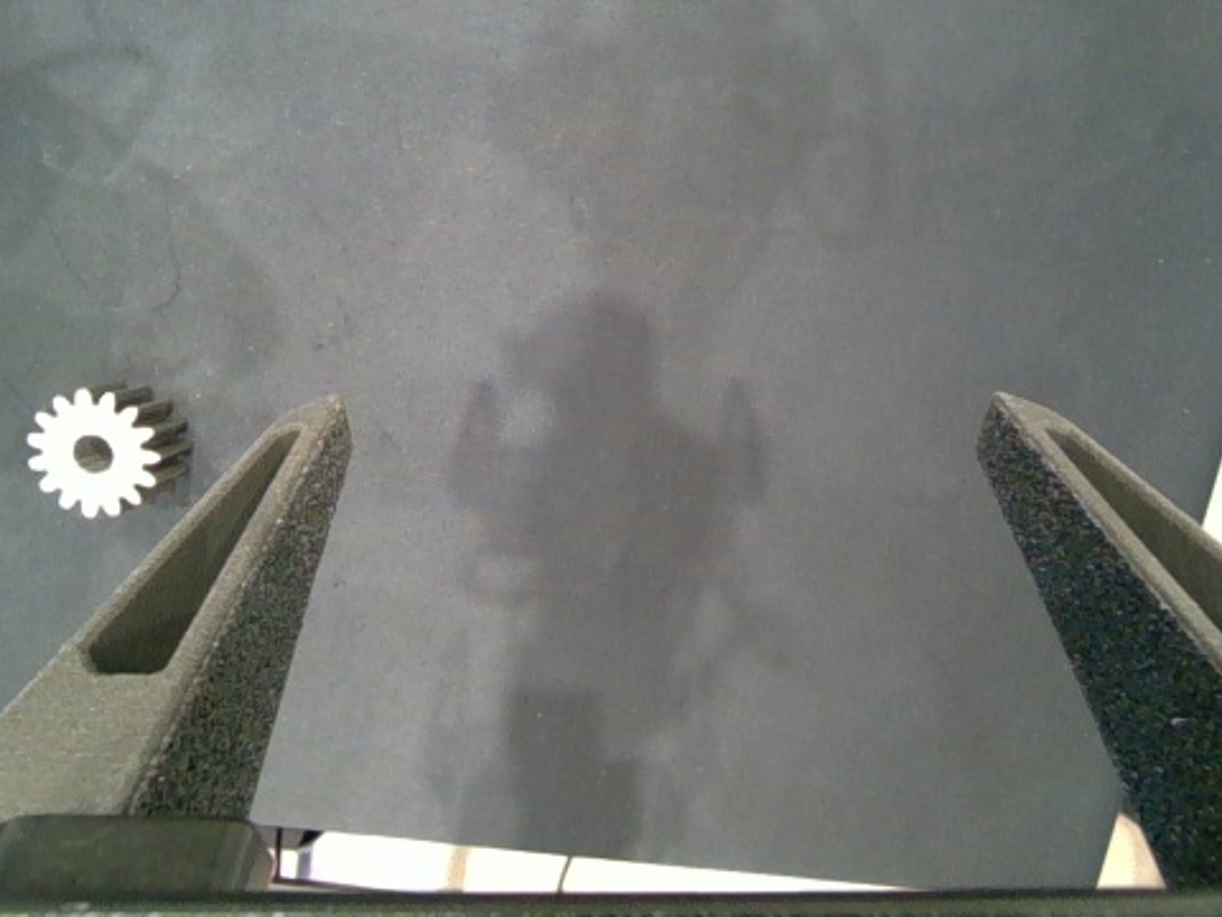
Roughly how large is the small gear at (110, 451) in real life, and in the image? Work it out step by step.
True span ~ 4.8 cm
Edge pixels: (77, 391), (139, 503)
Span in pixels = sqrt((139 - 77)**2 + (503 - 391)**2) = 128 px
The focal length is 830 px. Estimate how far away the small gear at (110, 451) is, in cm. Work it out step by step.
Distance from the camera = focal length * true span / span in pixels = 830 * 4.8 / 128 = 31.1 cm
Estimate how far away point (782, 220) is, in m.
0.339
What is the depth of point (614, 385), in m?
0.350
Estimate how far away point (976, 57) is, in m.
0.329
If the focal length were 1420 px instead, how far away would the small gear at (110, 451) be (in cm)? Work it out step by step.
Distance from the camera = focal length * true span / span in pixels = 1420 * 4.8 / 128 = 53.2 cm
